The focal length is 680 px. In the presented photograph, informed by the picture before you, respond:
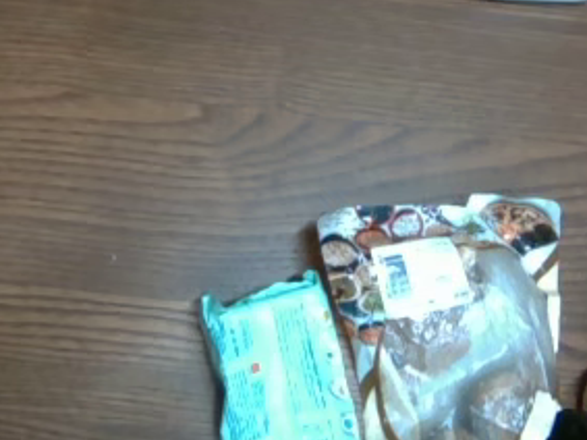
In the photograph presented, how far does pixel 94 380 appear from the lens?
37.3 centimetres

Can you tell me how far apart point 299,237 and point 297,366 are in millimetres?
82

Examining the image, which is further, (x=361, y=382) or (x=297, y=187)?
(x=297, y=187)

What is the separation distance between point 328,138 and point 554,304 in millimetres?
169

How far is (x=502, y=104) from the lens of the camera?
0.457m

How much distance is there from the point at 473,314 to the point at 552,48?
0.666 feet

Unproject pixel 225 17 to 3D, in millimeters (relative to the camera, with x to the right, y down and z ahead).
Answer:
(-45, -133, 436)

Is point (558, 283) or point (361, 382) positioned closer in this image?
point (361, 382)

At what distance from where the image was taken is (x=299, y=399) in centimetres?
36.5

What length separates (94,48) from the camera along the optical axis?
41.5 centimetres

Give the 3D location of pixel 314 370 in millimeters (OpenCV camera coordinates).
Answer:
(10, 81, 368)

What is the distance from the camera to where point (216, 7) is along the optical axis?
43.7cm

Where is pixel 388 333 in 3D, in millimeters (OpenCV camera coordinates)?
(52, 62, 383)

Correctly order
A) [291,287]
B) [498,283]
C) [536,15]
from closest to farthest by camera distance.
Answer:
[291,287] < [498,283] < [536,15]

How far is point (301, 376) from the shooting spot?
367 mm

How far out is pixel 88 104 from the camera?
0.407 m

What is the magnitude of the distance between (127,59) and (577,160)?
299mm

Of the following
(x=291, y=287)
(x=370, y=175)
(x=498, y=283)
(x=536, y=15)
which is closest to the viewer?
(x=291, y=287)

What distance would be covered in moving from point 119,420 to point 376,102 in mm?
250

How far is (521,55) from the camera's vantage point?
468mm

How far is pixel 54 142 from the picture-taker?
0.398 metres

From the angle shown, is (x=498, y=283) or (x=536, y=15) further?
(x=536, y=15)

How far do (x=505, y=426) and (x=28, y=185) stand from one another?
300 millimetres
